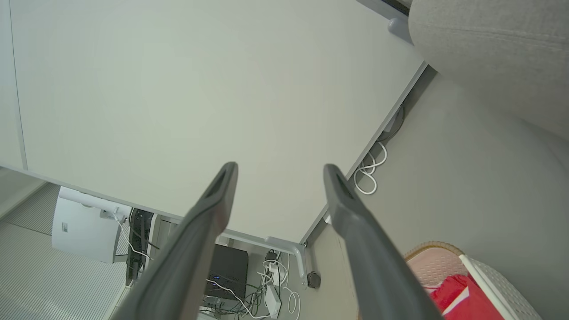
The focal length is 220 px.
[request] Okay, the surface at <163, 122> versus the surface at <278, 307>: which one's closer to the camera?
[reply] the surface at <163, 122>
[request] how far away is the surface at <150, 138> from the camera in this shot
No need to be exact.
[reply] Maybe 0.75 m.
[request] What's the depth of the surface at <387, 182> in this frame? No need to be exact.
[reply] Looks like 0.75 m.
[request] The surface at <422, 110>: more than 2 m from the lens or not? (yes/no)
[reply] No.
[request] For this image, is the surface at <143, 62> less than 1 m away from the camera? (yes/no)
[reply] Yes.
